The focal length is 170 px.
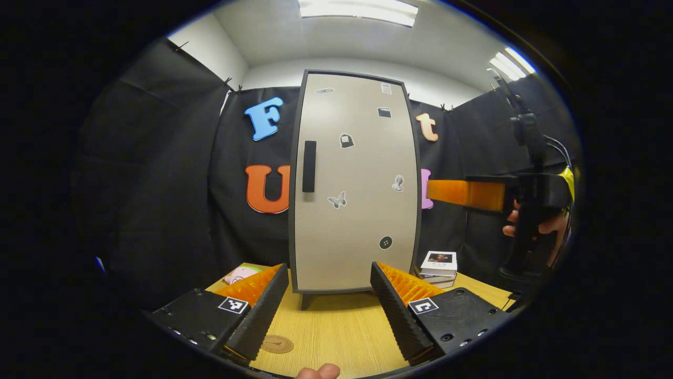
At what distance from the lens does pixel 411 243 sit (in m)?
0.435

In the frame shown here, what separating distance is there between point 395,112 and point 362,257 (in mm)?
503

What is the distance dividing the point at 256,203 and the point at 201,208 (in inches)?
12.83

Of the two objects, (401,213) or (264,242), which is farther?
(264,242)

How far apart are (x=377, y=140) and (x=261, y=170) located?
0.618m

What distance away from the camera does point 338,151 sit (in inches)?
17.05

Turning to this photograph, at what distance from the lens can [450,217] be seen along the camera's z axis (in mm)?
855

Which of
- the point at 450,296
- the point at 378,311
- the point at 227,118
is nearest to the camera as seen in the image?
the point at 450,296

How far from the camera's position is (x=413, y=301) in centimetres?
7.0

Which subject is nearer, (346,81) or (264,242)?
(346,81)

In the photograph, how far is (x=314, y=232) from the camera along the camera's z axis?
1.355 ft

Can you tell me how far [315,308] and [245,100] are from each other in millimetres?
1290

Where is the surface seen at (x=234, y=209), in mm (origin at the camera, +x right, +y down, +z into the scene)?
(-535, 115, 781)

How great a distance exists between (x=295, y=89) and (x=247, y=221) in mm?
961

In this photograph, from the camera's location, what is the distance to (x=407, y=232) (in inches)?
17.21

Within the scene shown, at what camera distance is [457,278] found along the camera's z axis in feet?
1.620

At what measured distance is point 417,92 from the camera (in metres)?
1.026

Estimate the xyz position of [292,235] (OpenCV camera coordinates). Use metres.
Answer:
(-0.107, 0.130, 0.406)

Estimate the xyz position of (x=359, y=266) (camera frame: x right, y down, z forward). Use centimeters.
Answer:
(7.0, 23.5, 41.8)

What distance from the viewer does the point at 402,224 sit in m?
0.438

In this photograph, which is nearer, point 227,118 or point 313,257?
point 313,257

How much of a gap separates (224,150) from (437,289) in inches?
40.84

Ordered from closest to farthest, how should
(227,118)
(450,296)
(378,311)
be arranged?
(450,296)
(378,311)
(227,118)
